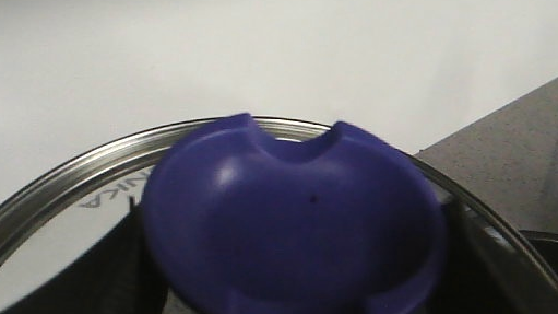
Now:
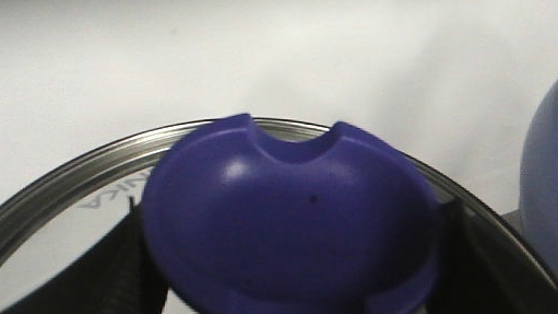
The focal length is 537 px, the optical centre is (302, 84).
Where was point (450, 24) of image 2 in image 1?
[265, 18]
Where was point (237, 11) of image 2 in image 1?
[22, 21]
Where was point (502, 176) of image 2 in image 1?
hidden
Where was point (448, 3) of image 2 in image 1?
out of view
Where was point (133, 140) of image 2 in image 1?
moved
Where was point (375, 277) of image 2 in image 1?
on the gripper
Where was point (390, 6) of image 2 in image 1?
[200, 4]
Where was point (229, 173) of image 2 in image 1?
moved
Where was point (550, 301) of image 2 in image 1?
on the gripper
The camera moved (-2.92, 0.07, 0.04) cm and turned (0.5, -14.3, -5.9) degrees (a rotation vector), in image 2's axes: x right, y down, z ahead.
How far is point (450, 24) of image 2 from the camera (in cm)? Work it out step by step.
Same point in image 1: (265, 18)
Lens distortion: small
Corrected for the turn = (265, 18) rotated by (-0.5, 14.3, 5.9) degrees = (407, 25)
Shift in x = 407 − 450 = -43 px
Pixels from centre = 407 − 302 = 105 px
Depth = (focal length × move right − pixels from centre × move ahead) / shift = (537 × (-2.92) − 105 × 0.04) / (-43) = (-1568.04 − 4.2) / (-43) = -1572.24 / (-43) = 36.6 cm
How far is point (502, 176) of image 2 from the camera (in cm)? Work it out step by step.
Same point in image 1: hidden, so can't triangulate
Estimated depth ≈ 47.2 cm
